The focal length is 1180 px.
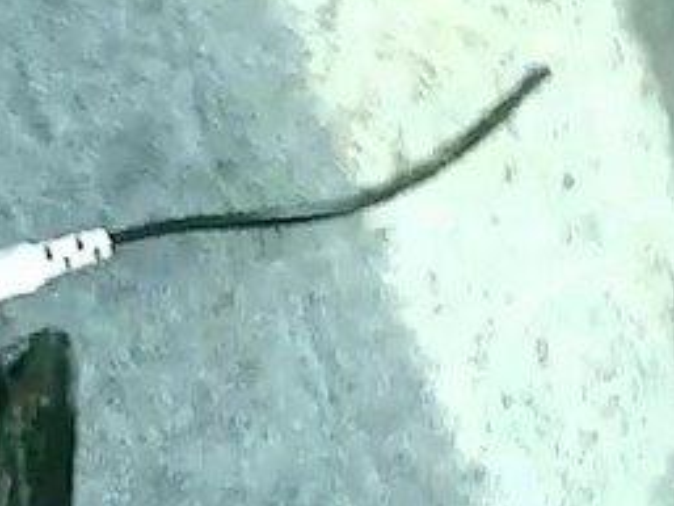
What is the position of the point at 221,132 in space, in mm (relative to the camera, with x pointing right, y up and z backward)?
(-28, 29, -287)

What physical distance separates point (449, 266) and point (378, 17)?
6.7 centimetres

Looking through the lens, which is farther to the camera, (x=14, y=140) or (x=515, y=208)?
(x=515, y=208)

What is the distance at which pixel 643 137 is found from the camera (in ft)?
1.09

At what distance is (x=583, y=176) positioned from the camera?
328mm

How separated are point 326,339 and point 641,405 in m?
0.10

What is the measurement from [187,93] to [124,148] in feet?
0.07

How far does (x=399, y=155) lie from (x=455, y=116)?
0.02 m

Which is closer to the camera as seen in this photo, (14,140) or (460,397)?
(14,140)

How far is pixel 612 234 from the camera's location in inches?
13.10

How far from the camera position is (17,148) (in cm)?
26.9

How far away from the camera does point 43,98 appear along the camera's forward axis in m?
0.27

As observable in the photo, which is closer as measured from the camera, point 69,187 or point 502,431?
point 69,187

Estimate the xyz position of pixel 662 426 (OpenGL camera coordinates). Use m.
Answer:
(0.088, -0.047, -0.347)

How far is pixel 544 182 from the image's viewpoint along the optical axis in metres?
0.32

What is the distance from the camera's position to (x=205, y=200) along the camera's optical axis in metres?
0.29

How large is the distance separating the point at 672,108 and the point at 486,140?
0.06 meters

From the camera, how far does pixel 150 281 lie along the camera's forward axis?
0.28m

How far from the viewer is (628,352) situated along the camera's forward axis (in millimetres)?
340

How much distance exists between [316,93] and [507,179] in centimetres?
5.8

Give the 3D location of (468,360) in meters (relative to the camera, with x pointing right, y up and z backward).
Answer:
(0.034, -0.028, -0.322)
